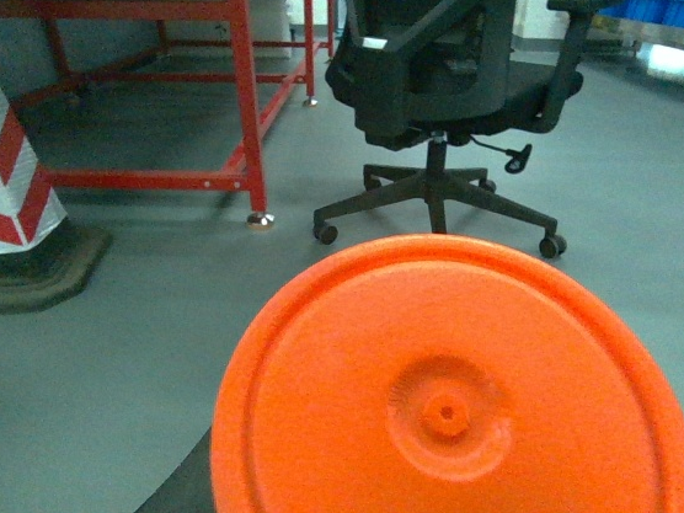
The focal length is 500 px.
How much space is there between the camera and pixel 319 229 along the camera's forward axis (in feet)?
4.286

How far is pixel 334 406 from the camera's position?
6.6 cm

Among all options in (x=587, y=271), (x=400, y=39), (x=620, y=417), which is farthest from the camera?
(x=587, y=271)

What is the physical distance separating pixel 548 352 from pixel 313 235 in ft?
4.288

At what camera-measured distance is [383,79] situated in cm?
97.8

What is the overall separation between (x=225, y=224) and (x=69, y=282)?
440 millimetres

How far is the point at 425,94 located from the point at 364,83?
0.413 ft

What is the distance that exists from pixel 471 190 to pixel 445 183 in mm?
73

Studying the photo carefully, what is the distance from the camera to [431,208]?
48.06 inches

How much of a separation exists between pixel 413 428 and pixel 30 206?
126.6 cm

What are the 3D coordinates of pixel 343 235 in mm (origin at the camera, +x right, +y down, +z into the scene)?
(4, -58, 1367)

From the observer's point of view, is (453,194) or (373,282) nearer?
(373,282)

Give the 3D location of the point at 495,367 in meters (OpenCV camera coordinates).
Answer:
(0.020, 0.015, 0.065)

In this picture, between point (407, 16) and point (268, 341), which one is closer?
point (268, 341)

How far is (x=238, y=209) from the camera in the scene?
1.511 meters

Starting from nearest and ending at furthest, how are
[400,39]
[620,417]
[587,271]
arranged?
1. [620,417]
2. [400,39]
3. [587,271]

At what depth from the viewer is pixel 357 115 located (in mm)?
1068

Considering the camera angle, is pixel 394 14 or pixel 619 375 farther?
pixel 394 14

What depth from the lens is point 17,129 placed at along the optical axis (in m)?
1.111

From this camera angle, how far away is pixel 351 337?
6.8 centimetres

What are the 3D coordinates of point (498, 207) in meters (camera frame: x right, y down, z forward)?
(0.404, -0.128, 1.269)

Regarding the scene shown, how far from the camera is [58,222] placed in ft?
3.960
